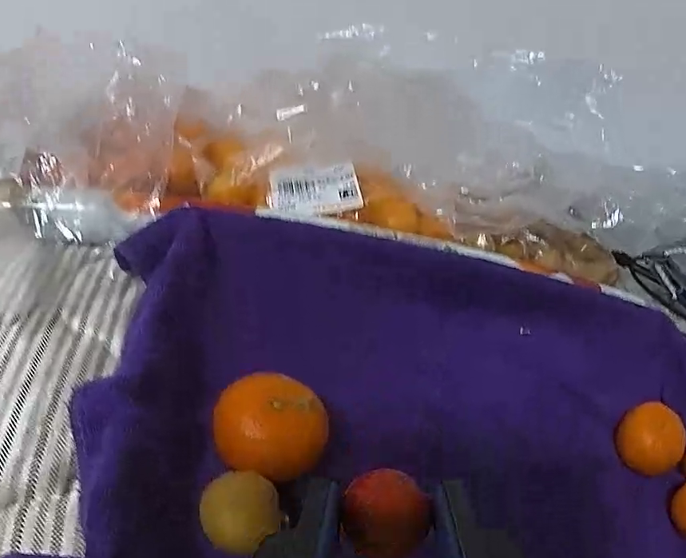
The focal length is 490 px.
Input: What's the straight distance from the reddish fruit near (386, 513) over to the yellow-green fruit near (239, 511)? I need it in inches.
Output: 2.0
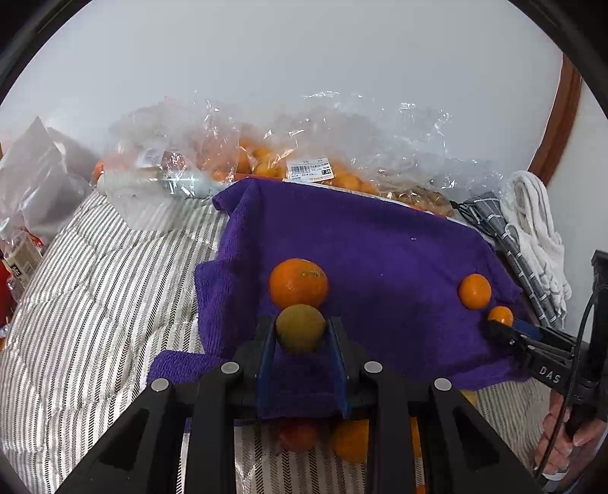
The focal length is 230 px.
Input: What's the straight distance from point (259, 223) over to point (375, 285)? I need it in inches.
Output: 4.7
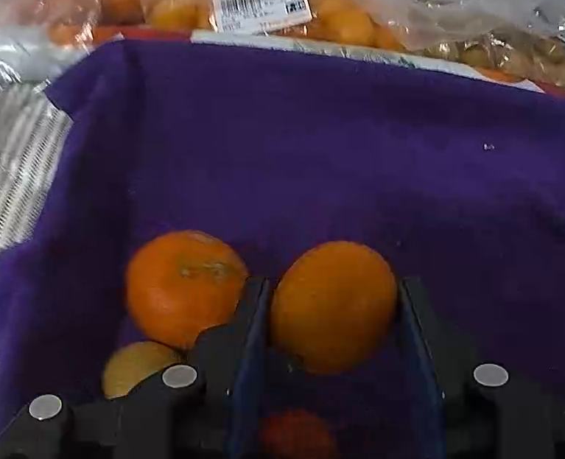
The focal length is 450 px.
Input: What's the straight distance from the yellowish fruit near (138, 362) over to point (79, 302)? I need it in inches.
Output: 1.2
